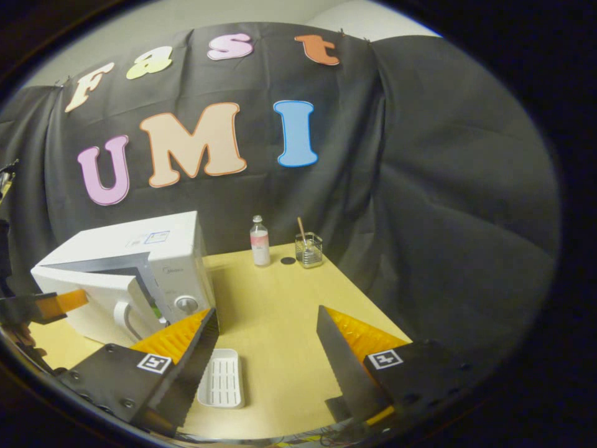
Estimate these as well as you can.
[request] Camera-to-pixel (x=398, y=162) range? Give it in centimetres.
[reply] 70.2 cm
[request] nearer the camera? pixel (x=268, y=306) or pixel (x=207, y=285)
[reply] pixel (x=207, y=285)
[request] Please report the distance between the lens and pixel (x=175, y=148). Give it in centimetres.
[reply] 53.2 cm
[request] Estimate how far from the lens pixel (x=283, y=298) is. Give it in centimetres.
[reply] 49.6 cm
